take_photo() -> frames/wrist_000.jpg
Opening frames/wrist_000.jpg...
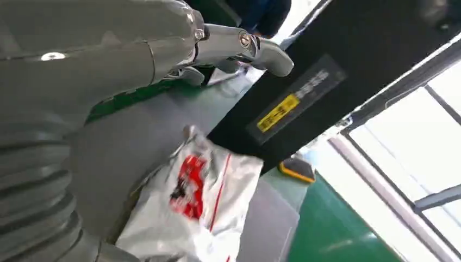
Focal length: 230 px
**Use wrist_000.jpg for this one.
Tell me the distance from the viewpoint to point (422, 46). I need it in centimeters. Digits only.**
28.0

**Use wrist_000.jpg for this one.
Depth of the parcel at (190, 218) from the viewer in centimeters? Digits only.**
28.2

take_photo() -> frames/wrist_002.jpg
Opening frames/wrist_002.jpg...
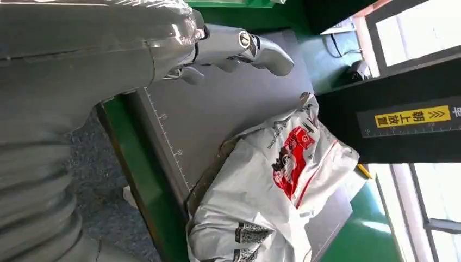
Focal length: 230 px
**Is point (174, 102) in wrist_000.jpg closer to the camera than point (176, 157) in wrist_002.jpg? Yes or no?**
No

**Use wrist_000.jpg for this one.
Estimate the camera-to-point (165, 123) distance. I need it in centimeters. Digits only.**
45.7

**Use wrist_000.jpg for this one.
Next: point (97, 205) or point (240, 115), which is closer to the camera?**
point (97, 205)

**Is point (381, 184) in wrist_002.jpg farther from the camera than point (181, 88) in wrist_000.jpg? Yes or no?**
Yes

